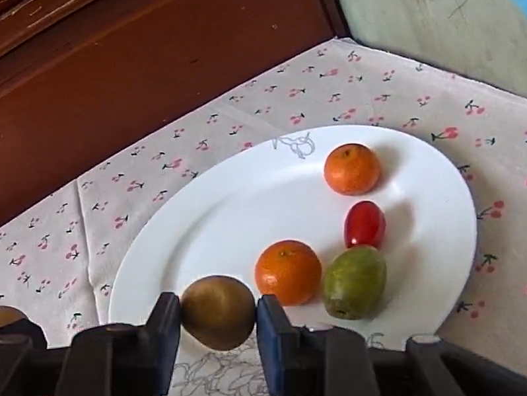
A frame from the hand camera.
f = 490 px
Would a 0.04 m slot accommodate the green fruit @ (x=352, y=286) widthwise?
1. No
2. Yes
2
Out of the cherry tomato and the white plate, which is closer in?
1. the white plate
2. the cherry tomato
2
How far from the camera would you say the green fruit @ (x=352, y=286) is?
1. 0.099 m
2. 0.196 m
2
